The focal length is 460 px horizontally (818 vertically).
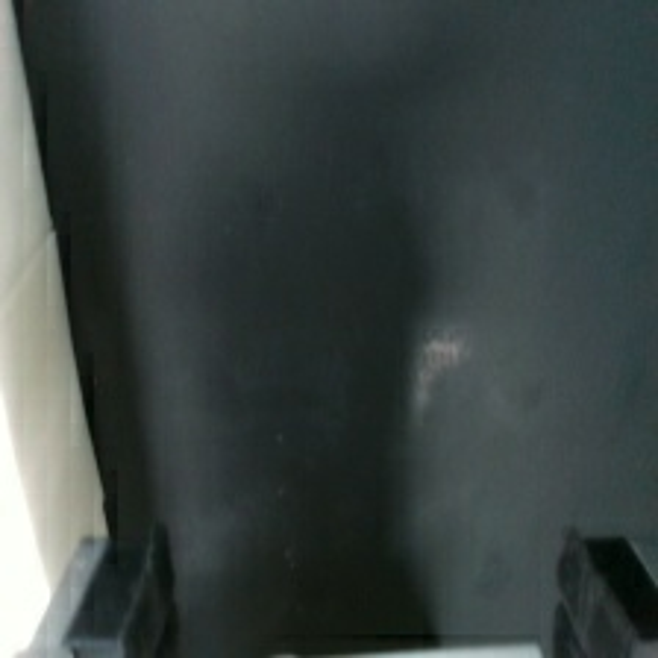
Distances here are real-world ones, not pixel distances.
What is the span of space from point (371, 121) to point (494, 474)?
3.10 inches

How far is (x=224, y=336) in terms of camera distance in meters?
0.13

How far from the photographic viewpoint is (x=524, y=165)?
119 millimetres

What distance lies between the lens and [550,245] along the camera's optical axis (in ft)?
0.42

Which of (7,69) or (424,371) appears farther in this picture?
(424,371)

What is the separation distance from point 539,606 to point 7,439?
0.549 ft

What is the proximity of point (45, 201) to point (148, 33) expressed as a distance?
0.114ft

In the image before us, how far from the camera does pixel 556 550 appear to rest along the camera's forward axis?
0.533ft

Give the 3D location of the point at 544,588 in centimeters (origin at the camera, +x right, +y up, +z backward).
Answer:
(7.6, -5.4, -16.8)

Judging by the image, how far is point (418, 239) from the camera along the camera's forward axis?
12.3cm

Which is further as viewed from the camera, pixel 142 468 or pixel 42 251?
pixel 142 468

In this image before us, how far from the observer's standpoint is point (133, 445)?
0.448 feet

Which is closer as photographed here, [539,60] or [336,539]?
[539,60]

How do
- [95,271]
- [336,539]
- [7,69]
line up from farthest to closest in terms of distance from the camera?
[336,539], [95,271], [7,69]

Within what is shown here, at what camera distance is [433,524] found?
0.507ft

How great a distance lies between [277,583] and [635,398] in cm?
11.9

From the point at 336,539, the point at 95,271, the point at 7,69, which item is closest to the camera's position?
the point at 7,69

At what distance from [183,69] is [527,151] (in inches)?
3.34

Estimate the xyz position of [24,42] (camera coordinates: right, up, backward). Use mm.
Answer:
(-69, 35, -103)

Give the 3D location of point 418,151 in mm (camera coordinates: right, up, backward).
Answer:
(21, 24, -116)

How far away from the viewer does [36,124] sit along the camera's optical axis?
108 mm

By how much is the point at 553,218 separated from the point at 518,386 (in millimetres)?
31

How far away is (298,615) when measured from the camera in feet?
0.53
